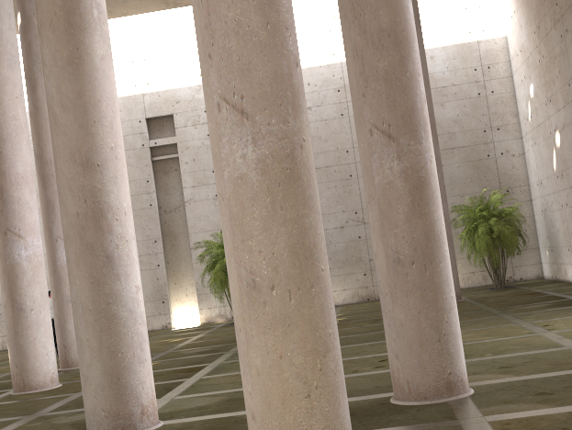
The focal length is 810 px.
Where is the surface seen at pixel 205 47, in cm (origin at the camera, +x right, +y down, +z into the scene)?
(-62, -129, 630)

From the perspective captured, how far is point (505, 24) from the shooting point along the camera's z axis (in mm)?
27336

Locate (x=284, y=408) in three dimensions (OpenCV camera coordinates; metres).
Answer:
(-0.01, 1.42, 5.97)

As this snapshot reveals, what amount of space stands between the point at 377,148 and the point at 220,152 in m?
2.70

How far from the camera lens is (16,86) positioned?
1491 centimetres

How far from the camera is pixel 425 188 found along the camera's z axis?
843 cm

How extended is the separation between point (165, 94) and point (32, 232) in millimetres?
14482

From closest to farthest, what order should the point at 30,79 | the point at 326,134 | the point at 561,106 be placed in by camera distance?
the point at 30,79
the point at 561,106
the point at 326,134

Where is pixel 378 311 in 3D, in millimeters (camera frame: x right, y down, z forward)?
(2588, 2677, 22665)

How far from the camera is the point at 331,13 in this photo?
1103 inches

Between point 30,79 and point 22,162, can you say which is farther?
point 30,79

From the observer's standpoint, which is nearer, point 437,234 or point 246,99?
point 246,99

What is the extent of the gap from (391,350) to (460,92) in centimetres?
2030

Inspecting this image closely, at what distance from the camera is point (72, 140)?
29.6ft

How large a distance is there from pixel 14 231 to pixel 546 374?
9622mm

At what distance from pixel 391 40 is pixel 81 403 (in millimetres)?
7058

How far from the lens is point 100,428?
8857 mm

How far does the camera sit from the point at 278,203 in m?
6.06

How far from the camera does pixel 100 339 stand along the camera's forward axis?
888 cm

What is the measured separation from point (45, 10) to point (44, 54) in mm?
486

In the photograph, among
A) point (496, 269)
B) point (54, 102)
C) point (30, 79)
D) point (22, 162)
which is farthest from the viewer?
point (496, 269)

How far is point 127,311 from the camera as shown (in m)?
9.00

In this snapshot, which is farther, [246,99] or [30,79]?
[30,79]
